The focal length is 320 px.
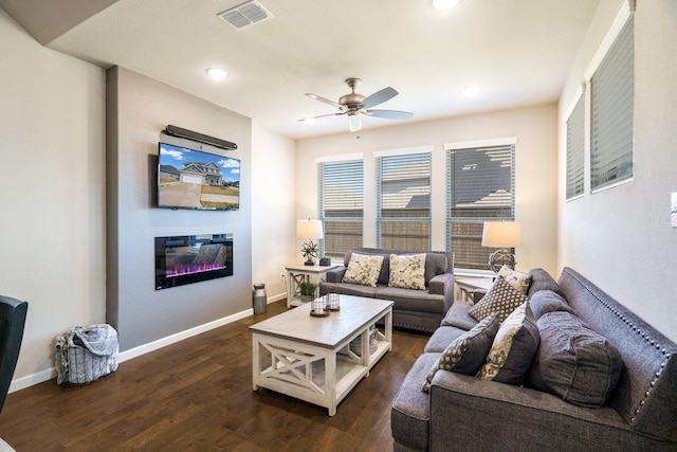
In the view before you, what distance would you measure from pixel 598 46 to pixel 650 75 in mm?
1095

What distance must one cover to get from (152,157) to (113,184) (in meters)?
0.47

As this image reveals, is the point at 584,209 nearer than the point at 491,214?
Yes

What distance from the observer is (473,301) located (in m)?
3.44

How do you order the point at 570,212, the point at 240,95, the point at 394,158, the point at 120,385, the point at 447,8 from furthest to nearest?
the point at 394,158 → the point at 240,95 → the point at 570,212 → the point at 120,385 → the point at 447,8

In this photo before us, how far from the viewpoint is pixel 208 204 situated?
384 centimetres

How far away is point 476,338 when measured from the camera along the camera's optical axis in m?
1.56

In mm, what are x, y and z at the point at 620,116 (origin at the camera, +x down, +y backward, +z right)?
(-601, -1758, 1555)

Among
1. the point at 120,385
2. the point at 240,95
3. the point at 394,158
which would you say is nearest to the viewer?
the point at 120,385

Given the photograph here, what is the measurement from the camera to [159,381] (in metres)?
2.68

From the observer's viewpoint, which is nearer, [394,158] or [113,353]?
[113,353]

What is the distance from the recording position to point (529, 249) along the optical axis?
4.15 m

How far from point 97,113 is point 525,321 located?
3840mm

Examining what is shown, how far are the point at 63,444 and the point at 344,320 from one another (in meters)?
1.94

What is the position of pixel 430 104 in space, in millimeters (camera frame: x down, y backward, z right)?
(-1536, -4023, 1155)

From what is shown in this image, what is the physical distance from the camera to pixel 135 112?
3.15m

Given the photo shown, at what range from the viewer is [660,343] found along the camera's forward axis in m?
1.13

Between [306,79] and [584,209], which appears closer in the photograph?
[584,209]

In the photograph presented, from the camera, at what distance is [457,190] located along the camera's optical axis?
457cm

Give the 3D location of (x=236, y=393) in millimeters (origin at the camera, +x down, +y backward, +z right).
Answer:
(1305, -2488, -797)

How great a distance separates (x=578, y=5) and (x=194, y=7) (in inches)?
104

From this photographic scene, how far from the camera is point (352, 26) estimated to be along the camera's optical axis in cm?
240

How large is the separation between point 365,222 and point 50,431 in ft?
13.6
